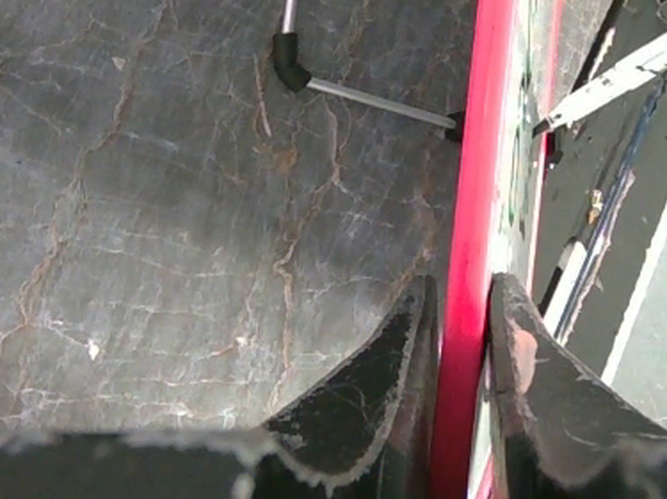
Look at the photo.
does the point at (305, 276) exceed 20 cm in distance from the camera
Yep

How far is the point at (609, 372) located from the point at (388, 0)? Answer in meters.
Approximately 0.273 m

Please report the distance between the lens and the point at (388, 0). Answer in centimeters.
Approximately 36.5 cm

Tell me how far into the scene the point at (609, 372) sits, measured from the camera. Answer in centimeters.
Approximately 47.6 cm

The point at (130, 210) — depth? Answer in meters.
Approximately 0.306 m

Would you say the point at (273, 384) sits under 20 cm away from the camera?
Nope

